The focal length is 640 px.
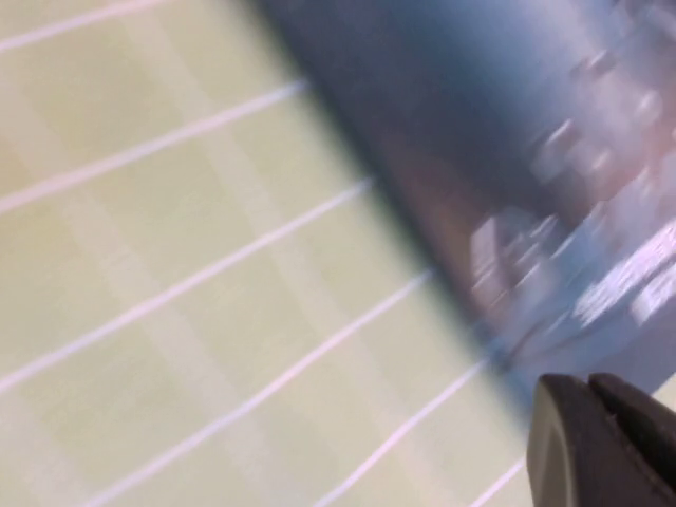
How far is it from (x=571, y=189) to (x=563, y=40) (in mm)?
75

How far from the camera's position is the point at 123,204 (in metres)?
0.21

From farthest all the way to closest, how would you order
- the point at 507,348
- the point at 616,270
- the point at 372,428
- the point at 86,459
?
the point at 616,270 → the point at 507,348 → the point at 372,428 → the point at 86,459

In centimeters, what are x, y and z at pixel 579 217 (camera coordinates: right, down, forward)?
(11.7, -2.1, 30.7)

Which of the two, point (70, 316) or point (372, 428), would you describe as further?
point (372, 428)

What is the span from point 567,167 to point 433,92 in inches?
3.20

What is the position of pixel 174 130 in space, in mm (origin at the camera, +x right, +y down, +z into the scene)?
(-56, -46, 223)

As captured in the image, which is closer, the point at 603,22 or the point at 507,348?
the point at 507,348

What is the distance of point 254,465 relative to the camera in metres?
0.22

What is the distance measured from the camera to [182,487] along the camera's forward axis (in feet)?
0.68

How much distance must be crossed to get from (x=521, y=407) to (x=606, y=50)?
0.624 feet

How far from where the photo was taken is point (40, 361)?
0.19m

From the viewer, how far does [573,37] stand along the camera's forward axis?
0.32m

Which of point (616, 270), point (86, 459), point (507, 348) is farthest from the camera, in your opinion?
point (616, 270)

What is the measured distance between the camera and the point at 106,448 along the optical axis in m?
0.20

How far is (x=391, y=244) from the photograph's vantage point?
257 mm

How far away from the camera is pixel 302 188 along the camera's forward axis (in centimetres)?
24.4

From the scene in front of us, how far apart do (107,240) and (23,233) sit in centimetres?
2.4

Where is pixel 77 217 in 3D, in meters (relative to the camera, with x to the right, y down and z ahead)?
(-0.081, -0.014, 0.203)

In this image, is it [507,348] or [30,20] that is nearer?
[30,20]

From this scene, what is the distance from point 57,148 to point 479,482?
20.2 cm

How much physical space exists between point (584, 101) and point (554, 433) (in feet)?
0.86

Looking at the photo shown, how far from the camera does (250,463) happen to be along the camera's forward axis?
0.22 metres
